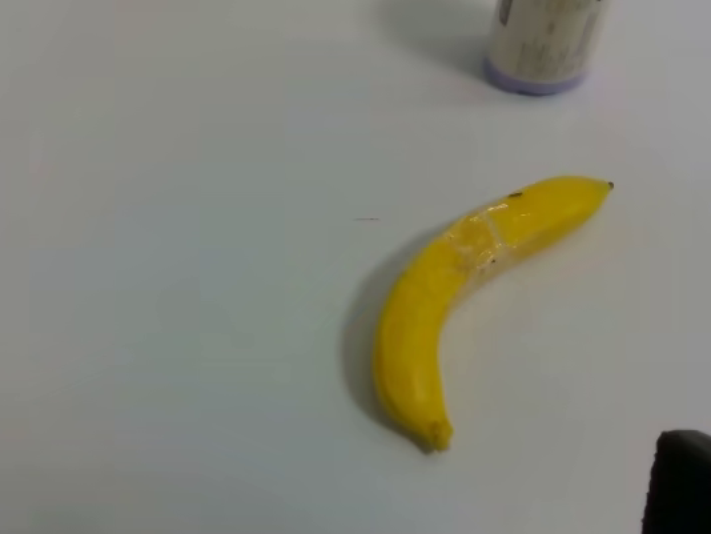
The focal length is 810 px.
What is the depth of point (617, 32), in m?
0.527
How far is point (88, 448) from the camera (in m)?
0.377
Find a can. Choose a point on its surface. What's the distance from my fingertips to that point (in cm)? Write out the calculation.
Where the fingertips would meet: at (313, 502), depth ≈ 12.0 cm
Can: at (545, 43), depth ≈ 45.8 cm
Forward = object depth − fingertip depth = 45.8 − 12.0 = 33.8 cm
Right of the fingertips ≈ 14.0 cm
Down from the fingertips ≈ -17.9 cm
Distance = √(forward² + right² + down²) = √(33.8² + 14.0² + (-17.9)²) = 40.7 cm
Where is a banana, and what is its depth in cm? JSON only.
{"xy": [460, 288], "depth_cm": 39.8}
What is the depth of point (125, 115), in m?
0.492
